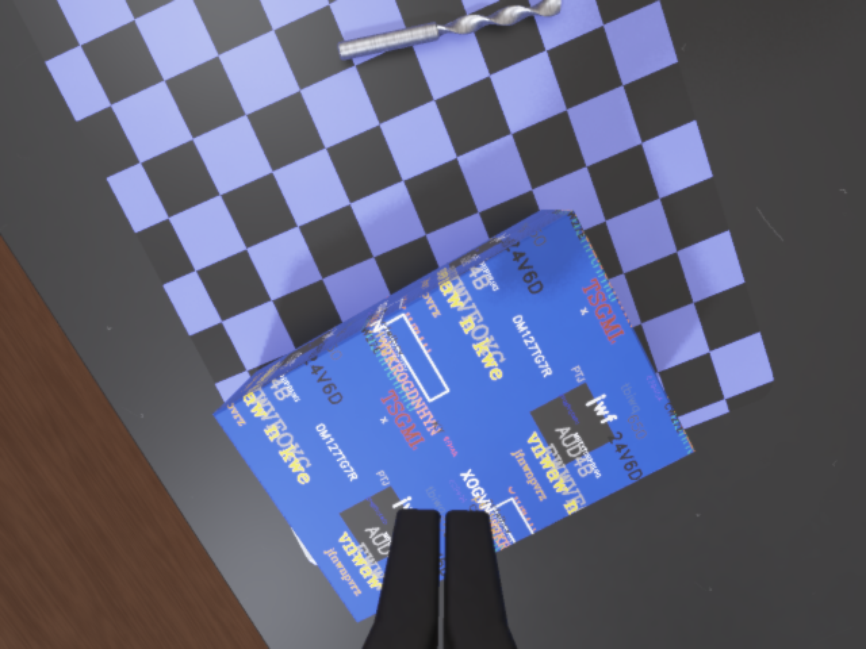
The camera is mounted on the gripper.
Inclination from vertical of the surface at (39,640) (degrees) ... 0 degrees
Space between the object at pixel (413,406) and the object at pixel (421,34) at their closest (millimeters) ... 63 mm
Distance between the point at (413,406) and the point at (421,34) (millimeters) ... 124 mm
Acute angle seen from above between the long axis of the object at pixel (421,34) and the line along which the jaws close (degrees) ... 12 degrees
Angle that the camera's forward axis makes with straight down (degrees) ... 12 degrees
